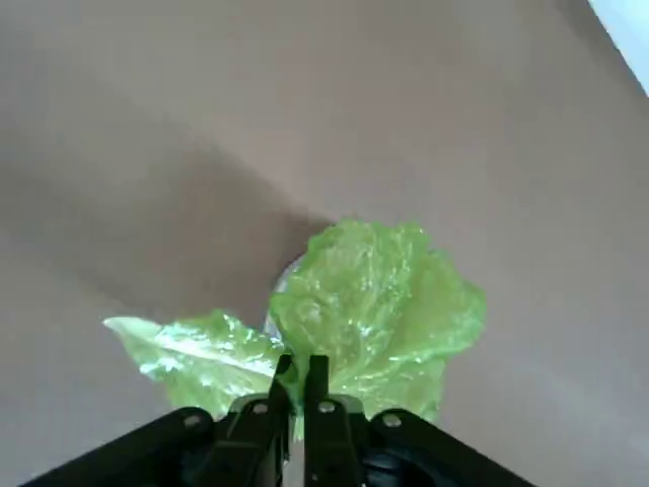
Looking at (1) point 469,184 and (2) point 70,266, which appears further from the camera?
(1) point 469,184

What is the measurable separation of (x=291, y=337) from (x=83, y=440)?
0.199 meters

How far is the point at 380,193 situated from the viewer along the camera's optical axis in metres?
0.288

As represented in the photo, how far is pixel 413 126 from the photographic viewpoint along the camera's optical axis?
287 mm

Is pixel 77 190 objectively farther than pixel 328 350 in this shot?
Yes

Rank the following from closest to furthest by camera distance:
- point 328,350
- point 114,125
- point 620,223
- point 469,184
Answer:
point 328,350 → point 114,125 → point 469,184 → point 620,223

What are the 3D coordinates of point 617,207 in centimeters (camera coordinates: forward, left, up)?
(36.9, -27.5, 3.9)

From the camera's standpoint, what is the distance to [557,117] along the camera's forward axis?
1.071 feet

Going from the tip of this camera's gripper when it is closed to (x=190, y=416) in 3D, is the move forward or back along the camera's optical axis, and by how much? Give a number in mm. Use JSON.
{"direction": "back", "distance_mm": 52}

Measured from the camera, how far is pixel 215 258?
0.259 m

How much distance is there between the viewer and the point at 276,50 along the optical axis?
9.75 inches

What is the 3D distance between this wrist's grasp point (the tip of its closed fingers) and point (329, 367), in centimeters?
1.6

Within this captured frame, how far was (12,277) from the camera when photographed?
22.5 centimetres

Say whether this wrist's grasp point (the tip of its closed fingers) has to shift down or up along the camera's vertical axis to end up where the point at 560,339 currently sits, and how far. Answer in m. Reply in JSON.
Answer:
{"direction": "down", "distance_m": 0.037}

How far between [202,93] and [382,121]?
12.2 cm

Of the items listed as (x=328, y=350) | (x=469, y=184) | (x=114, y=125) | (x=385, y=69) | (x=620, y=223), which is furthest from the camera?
(x=620, y=223)

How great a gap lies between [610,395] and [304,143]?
16.61 inches

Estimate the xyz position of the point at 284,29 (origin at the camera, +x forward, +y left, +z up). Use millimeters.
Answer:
(247, 26, 138)

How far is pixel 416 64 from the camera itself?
279 mm

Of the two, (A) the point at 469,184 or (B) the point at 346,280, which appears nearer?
(B) the point at 346,280

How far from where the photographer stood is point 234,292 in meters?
0.267

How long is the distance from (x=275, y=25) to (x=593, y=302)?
0.378 metres

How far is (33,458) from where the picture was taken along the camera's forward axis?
246 mm

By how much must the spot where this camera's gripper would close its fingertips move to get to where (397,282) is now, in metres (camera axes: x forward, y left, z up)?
(0.006, -0.037, 0.037)

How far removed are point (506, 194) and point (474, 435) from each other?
0.223 meters

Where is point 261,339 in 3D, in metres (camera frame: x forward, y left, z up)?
(0.160, 0.026, -0.037)

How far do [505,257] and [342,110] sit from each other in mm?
188
